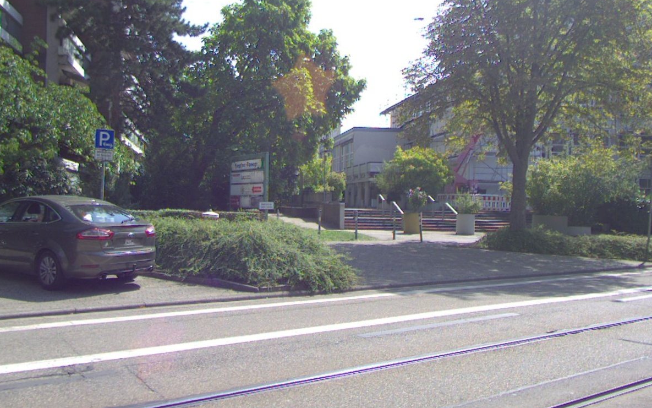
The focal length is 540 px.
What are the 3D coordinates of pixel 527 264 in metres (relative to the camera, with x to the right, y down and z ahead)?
(5.12, 1.49, 14.81)

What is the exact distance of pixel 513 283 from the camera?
1120 centimetres

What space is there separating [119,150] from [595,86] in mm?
16603

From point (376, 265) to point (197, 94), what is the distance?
1495cm

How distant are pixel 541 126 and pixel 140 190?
15318 mm

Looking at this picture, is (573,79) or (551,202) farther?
(551,202)

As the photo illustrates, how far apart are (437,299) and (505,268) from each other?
504 centimetres

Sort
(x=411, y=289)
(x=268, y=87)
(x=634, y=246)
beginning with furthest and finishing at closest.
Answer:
(x=268, y=87)
(x=634, y=246)
(x=411, y=289)

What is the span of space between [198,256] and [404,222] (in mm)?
18208

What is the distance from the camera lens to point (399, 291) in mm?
9522

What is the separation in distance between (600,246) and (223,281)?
14.1m

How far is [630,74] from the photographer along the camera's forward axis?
59.7 ft

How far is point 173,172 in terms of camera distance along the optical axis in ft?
74.6

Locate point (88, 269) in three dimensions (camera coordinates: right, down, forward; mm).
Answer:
(-3704, 981, 8054)

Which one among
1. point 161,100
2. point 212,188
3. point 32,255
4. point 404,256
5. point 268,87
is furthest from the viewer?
point 212,188

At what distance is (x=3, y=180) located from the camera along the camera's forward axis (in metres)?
14.8

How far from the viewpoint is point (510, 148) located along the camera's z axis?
19444 millimetres

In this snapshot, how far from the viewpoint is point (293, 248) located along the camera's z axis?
10181 mm

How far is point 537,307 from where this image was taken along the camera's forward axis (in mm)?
8547

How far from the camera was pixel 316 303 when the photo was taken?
8.10 meters

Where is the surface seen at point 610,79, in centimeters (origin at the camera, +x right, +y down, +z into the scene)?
(927, -397, 1927)

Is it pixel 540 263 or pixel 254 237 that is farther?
pixel 540 263

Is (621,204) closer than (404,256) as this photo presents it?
No
